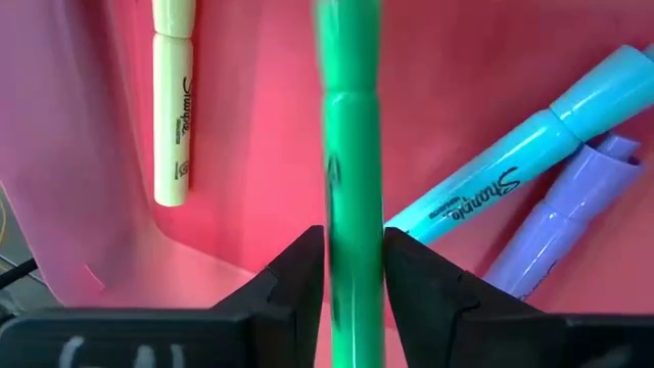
**Question:** Would sliding the green marker at (352,153) a little leftward in the image bring it nearer to the light blue marker at (521,174)?
**Answer:** No

**Question:** A crop window starts centred on the image; to bring it closer to the light blue marker at (521,174), should it slide left or right?
**Answer:** Right

**Question:** Is it correct to say that the pale yellow marker at (173,112) sits nearer to the camera than the green marker at (352,153)?
**Answer:** No

**Question:** Relative to the pale yellow marker at (173,112), is a rightward gripper move in the camera view a move away from or toward it?
**Answer:** Away from

**Question:** If you edit the photo so the pale yellow marker at (173,112) and the green marker at (352,153) trade places, would the pale yellow marker at (173,112) then be on the left or right of the green marker at (352,153)?
**Answer:** Right

**Question:** A shout from the camera bounces off each object. Which of the green marker at (352,153) or the pale yellow marker at (173,112) sends its echo back quicker?
**Answer:** The green marker

